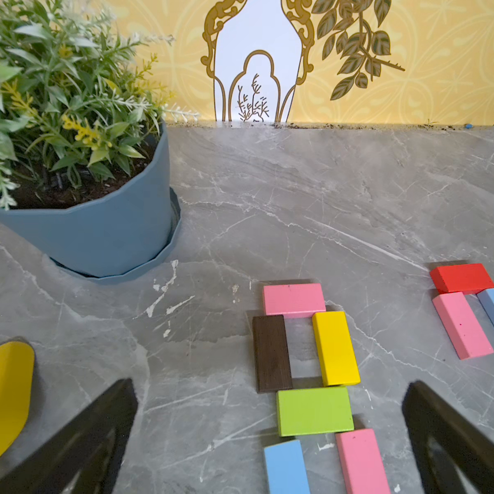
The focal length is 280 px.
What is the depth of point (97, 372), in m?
0.23
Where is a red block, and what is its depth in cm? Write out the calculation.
Position in the image: (466, 278)
Opposite edges: (433, 281), (490, 277)
Size in pixels = sqrt((490 - 433)^2 + (281 - 277)^2) = 57 px
Physical size ≈ 6.5 cm
Depth = focal length * physical size / size in pixels = 280 * 6.5 / 57 = 31.9 cm
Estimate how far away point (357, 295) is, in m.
0.30
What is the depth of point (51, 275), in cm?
27.1
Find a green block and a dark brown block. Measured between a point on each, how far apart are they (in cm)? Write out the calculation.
Green block: at (313, 410), depth ≈ 22.3 cm
Dark brown block: at (271, 355), depth ≈ 24.2 cm
Difference across the image ≈ 4.7 cm
Depth difference = 24.2 - 22.3 = 1.9 cm
Straight-line distance = sqrt(difference across the image^2 + depth difference^2) = sqrt(4.7^2 + 1.9^2) = 5.1 cm
